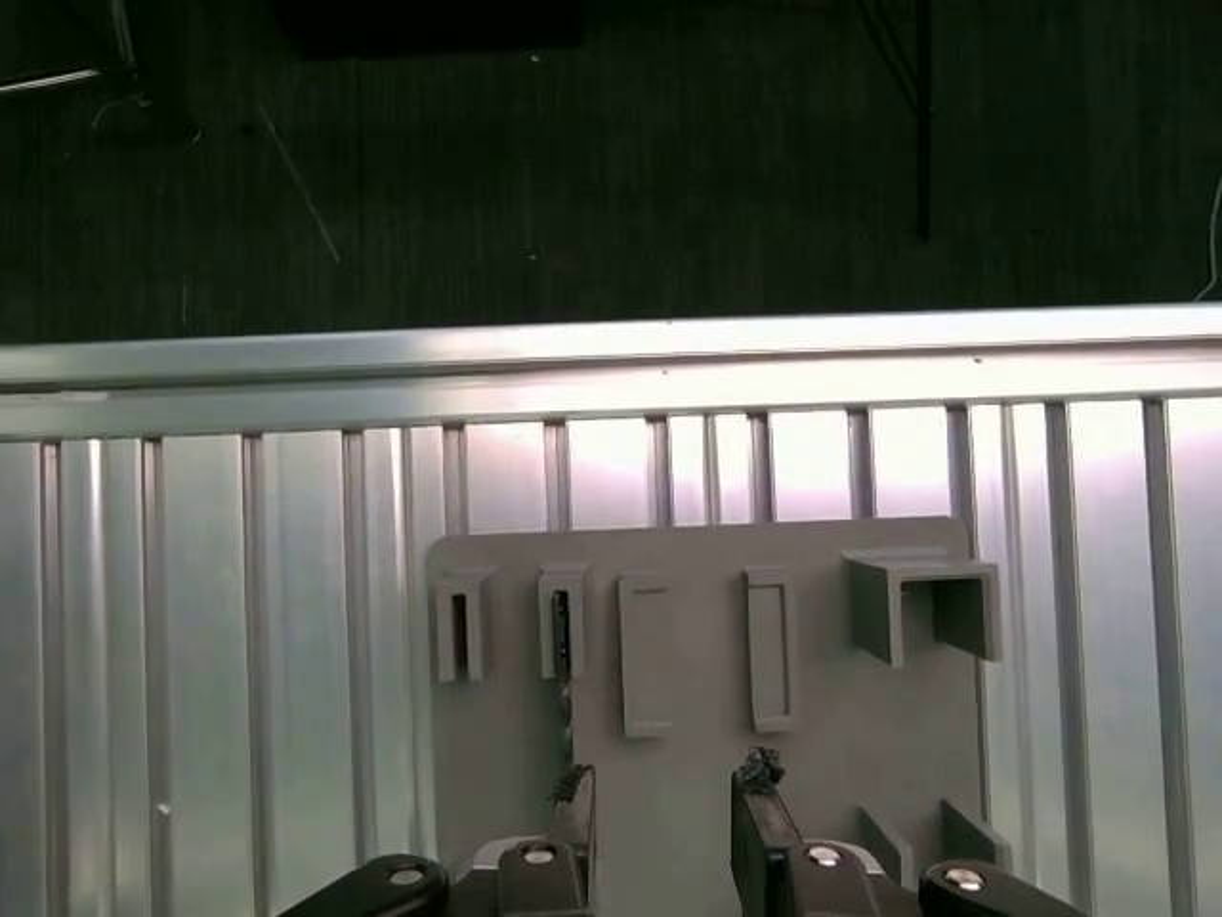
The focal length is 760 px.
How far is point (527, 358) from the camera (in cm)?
29.6
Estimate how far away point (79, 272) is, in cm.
109.9
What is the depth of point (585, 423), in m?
0.30
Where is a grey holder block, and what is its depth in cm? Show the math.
Pixel: (892, 583)
Endpoints: (853, 610), (998, 602)
Size in pixels = √((998 − 853)² + (610 − 602)²) = 145 px
Actual size ≈ 4.8 cm
Distance from the camera = focal length × actual size ÷ size in pixels = 760 × 4.8 ÷ 145 = 25.2 cm
